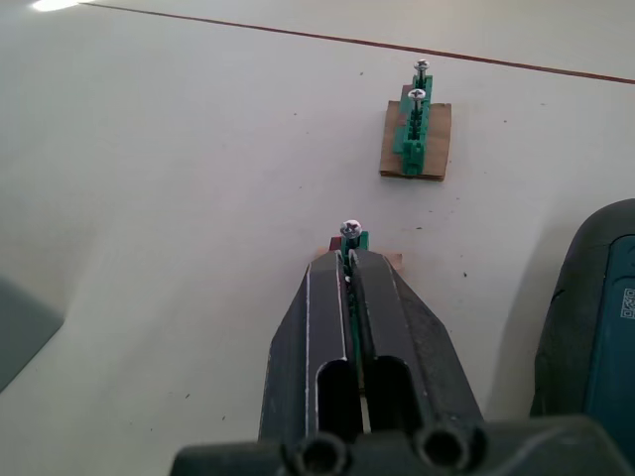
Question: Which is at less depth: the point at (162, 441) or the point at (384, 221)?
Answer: The point at (162, 441)

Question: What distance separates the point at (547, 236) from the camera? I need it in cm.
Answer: About 12.8 centimetres

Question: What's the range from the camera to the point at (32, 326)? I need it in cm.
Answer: About 12.3 centimetres

